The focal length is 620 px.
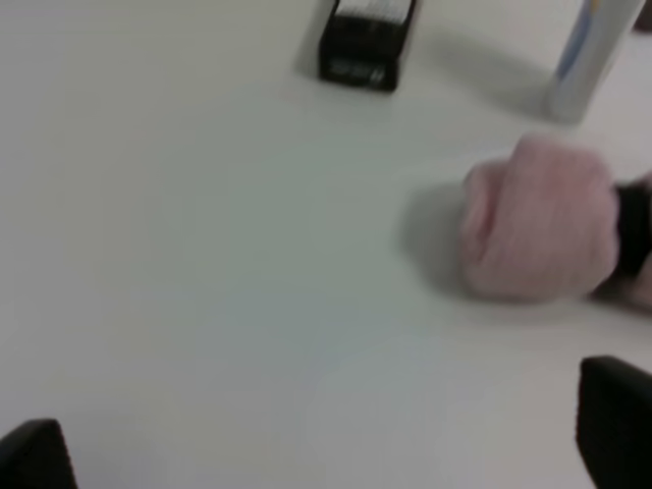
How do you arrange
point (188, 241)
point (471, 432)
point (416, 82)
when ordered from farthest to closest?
point (416, 82) > point (188, 241) > point (471, 432)

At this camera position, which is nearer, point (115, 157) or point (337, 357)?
point (337, 357)

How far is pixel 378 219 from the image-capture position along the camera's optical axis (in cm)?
41.3

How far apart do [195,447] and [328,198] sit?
0.181 m

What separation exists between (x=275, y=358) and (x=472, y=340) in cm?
11.6

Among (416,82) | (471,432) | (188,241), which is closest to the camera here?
(471,432)

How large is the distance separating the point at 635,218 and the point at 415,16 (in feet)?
0.754

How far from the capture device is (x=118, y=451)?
0.328 metres

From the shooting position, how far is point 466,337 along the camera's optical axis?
367 millimetres

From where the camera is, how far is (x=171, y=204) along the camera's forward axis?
417mm

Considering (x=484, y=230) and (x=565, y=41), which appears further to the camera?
(x=565, y=41)

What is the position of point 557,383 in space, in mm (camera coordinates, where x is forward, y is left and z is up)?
(354, -132, -81)

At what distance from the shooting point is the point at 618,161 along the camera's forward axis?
442 millimetres

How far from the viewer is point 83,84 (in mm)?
478

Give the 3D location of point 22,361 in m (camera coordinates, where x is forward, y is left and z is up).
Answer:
(0.354, 0.171, -0.068)

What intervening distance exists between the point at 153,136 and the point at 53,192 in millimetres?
78

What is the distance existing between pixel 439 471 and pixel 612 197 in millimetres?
177

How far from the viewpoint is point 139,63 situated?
0.491m

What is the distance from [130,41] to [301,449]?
355mm

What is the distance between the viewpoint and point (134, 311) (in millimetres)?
372

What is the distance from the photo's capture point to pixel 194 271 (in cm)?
38.9

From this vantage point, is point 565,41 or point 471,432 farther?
point 565,41

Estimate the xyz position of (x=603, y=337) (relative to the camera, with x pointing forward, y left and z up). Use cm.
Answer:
(36.9, -16.5, -5.7)
